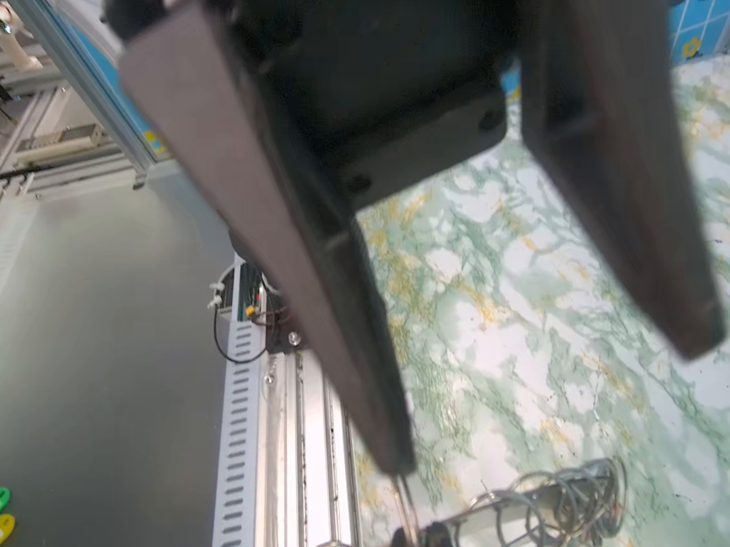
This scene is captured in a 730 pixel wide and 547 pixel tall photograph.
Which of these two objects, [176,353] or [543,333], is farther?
[176,353]

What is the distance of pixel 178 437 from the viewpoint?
465 millimetres

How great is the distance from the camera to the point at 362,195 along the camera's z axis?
126 mm

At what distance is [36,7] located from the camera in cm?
59.3

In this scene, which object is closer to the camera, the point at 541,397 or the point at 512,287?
the point at 541,397

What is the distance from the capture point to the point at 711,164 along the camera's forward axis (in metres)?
0.52

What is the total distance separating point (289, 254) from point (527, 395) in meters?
0.39

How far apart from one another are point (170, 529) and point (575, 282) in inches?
18.87

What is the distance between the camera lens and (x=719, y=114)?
1.874 ft

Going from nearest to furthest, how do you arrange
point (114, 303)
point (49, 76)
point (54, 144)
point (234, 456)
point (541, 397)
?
point (541, 397) → point (234, 456) → point (114, 303) → point (54, 144) → point (49, 76)

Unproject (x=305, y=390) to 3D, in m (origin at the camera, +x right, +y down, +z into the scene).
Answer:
(-0.060, 0.120, 0.465)

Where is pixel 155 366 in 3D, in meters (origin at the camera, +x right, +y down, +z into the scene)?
(-0.240, 0.104, 0.526)

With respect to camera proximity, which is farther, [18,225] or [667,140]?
[18,225]

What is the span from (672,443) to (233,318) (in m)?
0.48

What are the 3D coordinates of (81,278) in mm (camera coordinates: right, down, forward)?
(-386, 9, 642)

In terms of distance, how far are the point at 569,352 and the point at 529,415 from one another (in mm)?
80

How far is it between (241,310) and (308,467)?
8.30 inches

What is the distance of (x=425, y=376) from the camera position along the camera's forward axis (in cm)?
44.3

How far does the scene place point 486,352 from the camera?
0.44 metres

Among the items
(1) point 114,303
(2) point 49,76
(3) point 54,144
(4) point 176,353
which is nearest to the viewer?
(4) point 176,353

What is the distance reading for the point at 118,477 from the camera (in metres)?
0.45

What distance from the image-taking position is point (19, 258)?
2.277 ft

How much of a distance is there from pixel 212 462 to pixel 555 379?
35.5cm
